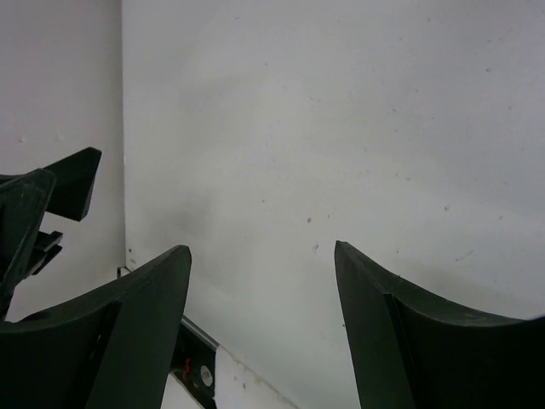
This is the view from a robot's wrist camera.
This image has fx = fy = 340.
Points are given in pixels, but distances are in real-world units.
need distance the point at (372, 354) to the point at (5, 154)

They're about 74.4 centimeters apart.

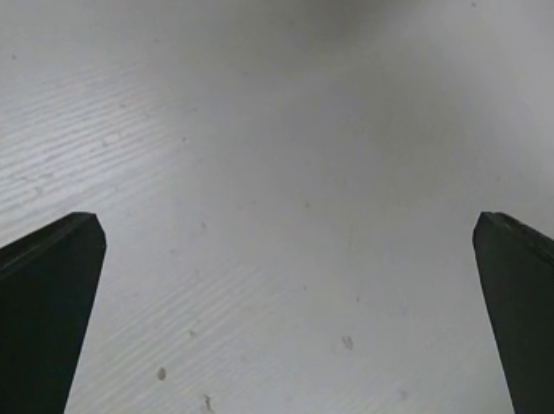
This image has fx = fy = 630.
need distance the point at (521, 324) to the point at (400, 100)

They're about 34.3 centimeters apart.

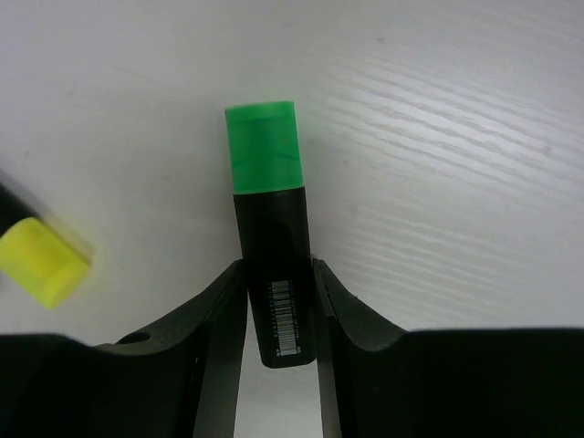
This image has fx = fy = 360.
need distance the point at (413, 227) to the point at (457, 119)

They're about 4.5 centimeters apart.

